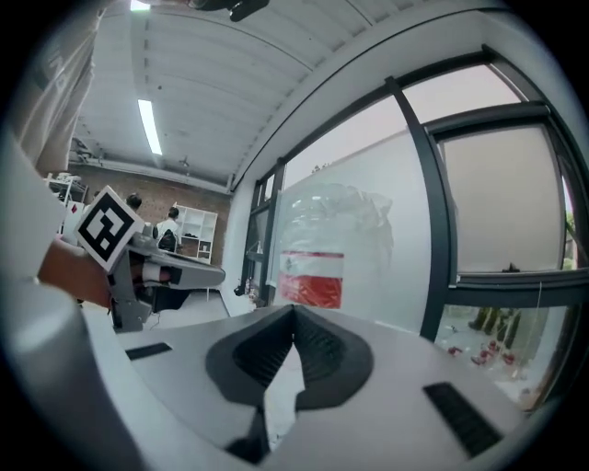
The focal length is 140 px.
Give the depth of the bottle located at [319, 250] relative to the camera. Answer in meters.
0.24 m

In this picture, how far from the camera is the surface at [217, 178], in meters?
3.12 m

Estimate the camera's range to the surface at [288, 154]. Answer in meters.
1.87 m

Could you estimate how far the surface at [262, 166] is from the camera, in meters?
2.27 m

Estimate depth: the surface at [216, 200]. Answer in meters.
3.16 m

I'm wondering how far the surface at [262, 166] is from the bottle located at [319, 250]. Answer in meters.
2.47 m

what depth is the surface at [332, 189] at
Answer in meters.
0.27 m

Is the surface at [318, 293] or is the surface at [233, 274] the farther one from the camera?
the surface at [233, 274]

